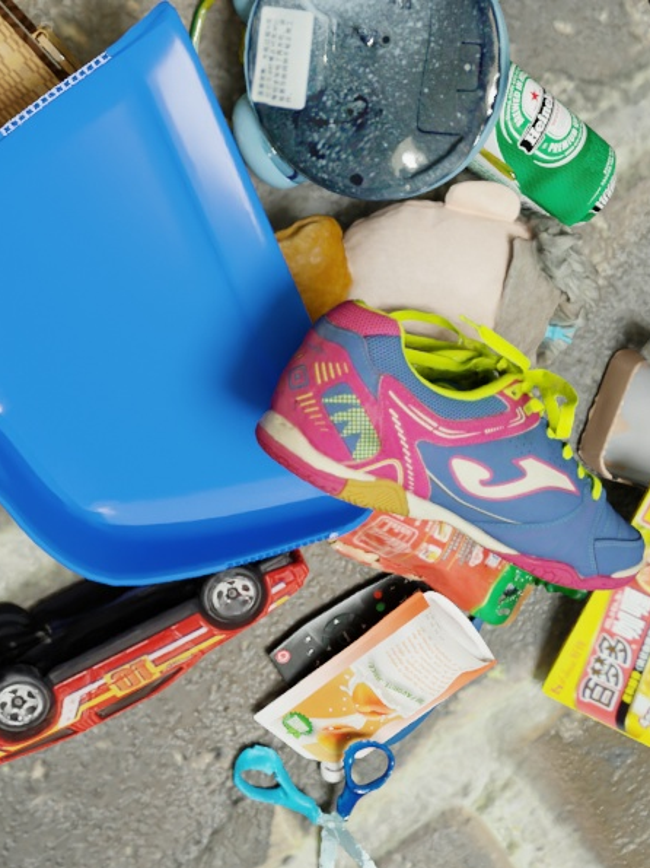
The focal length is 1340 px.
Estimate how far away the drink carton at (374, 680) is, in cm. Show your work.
Edges: (291, 749), (466, 616)
Physical size across the line of sight ≈ 12.0 cm
Size in the image = √((466 − 291)² + (749 − 616)²) = 220 px
Depth = focal length × physical size / size in the image = 1340 × 12.0 / 220 = 73.1 cm
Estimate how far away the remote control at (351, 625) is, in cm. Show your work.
Edges: (275, 669), (404, 577)
Physical size across the line of sight ≈ 8.7 cm
Size in the image = √((404 − 275)² + (669 − 577)²) = 158 px
Depth = focal length × physical size / size in the image = 1340 × 8.7 / 158 = 73.8 cm
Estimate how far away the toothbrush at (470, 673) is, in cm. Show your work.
Edges: (464, 617), (392, 744)
Physical size across the line of sight ≈ 8.3 cm
Size in the image = √((464 − 392)² + (744 − 617)²) = 146 px
Depth = focal length × physical size / size in the image = 1340 × 8.3 / 146 = 76.2 cm
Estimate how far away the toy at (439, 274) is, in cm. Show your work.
Edges: (278, 231), (593, 288)
Physical size across the line of sight ≈ 15.9 cm
Size in the image = √((593 − 278)² + (288 − 231)²) = 320 px
Depth = focal length × physical size / size in the image = 1340 × 15.9 / 320 = 66.6 cm
